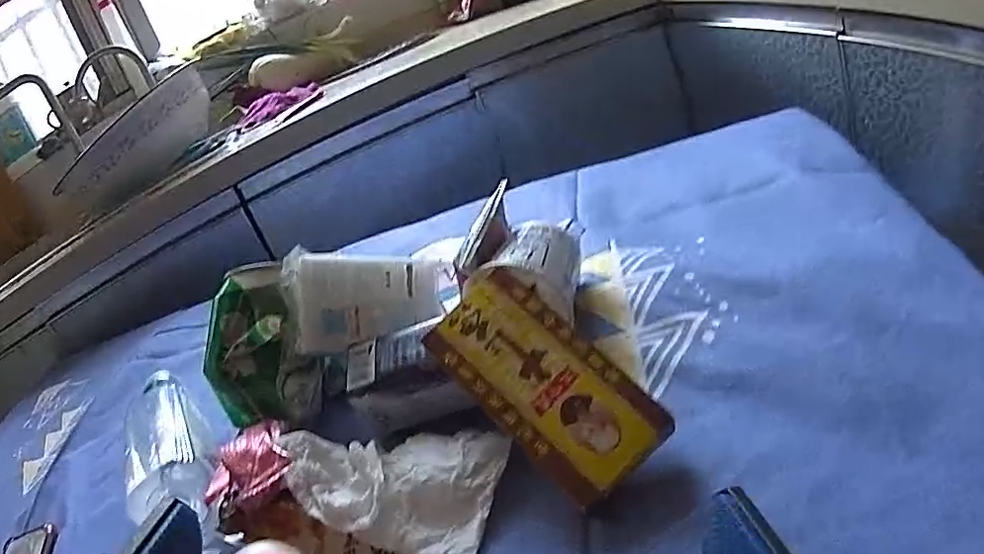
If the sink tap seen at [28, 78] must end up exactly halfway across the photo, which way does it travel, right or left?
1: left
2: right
2: right
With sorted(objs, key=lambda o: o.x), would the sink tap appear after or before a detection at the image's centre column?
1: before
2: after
1: before
